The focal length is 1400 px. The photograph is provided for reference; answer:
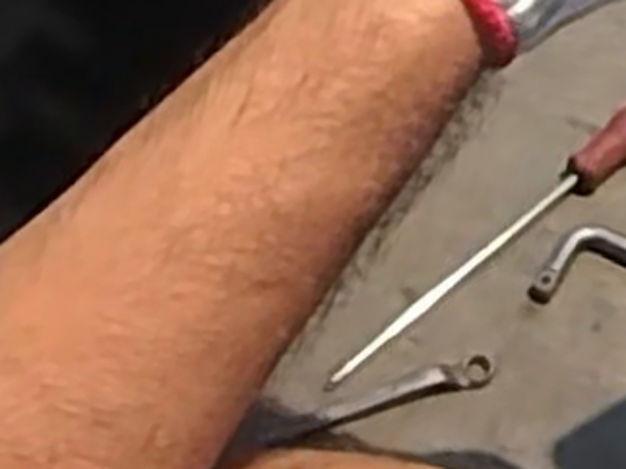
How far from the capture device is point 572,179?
87.1 centimetres

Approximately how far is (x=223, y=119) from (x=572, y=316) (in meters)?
0.574

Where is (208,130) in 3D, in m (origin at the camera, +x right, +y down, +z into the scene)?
(-0.021, -0.021, 0.281)

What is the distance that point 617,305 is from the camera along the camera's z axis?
0.830 meters

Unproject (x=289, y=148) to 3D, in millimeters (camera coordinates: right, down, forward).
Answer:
(-4, -17, 270)

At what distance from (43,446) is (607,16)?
2.466 ft

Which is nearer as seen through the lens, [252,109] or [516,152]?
[252,109]

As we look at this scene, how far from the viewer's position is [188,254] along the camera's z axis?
27.2cm

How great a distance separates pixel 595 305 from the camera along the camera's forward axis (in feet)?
2.721

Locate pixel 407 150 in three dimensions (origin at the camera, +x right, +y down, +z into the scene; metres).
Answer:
(0.019, -0.017, 0.274)

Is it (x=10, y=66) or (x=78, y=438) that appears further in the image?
(x=10, y=66)

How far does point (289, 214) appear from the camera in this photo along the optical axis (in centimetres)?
27.1

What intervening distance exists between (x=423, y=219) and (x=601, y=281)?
11.5cm

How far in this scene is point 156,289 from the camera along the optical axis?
273 mm

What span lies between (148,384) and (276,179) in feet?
0.156

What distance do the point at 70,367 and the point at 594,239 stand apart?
614 millimetres

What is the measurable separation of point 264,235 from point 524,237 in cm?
59.8

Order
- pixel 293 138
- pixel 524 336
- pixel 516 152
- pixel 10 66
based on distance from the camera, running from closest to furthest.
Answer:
1. pixel 293 138
2. pixel 10 66
3. pixel 524 336
4. pixel 516 152

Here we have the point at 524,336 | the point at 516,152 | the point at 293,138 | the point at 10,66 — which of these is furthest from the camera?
the point at 516,152

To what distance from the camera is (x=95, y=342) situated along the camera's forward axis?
0.895 feet

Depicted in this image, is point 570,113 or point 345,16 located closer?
point 345,16

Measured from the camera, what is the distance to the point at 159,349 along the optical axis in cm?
27.3

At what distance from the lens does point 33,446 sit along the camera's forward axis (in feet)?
0.889
